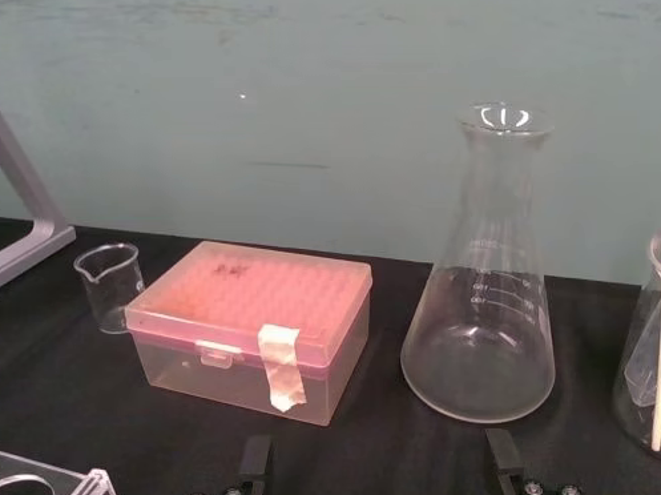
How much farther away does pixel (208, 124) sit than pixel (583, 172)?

Approx. 12 centimetres.

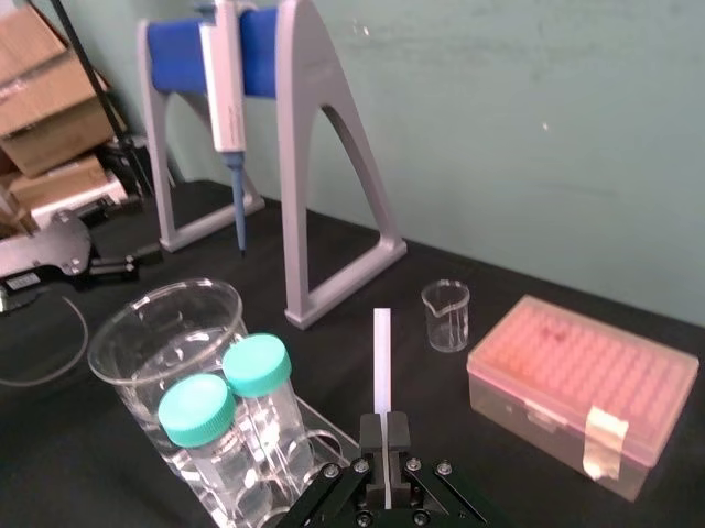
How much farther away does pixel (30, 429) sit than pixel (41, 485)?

Approx. 5 centimetres.

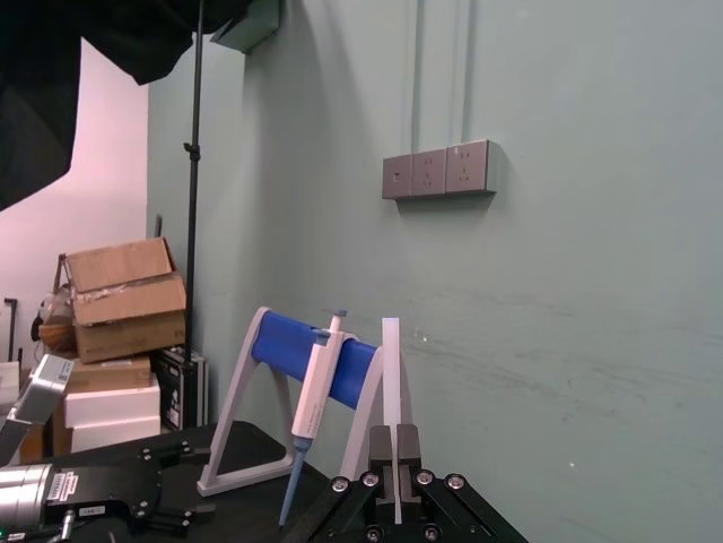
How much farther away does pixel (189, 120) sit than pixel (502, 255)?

Approx. 118 centimetres.

